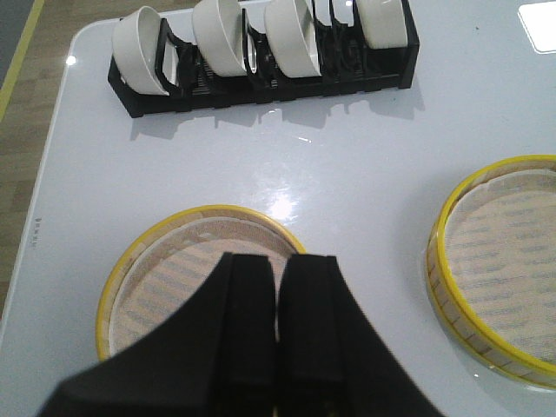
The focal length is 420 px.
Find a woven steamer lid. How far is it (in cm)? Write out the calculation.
Location: (491, 252)
Edge pixels: (491, 165), (491, 367)
Size in the image = 367 - 165 = 202 px
Physical size ≈ 19.7 cm
Depth = focal length * physical size / size in the image = 420 * 19.7 / 202 = 41.0 cm
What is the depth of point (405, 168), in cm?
53.4
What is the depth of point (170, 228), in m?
0.476
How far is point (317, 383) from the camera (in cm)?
7.1
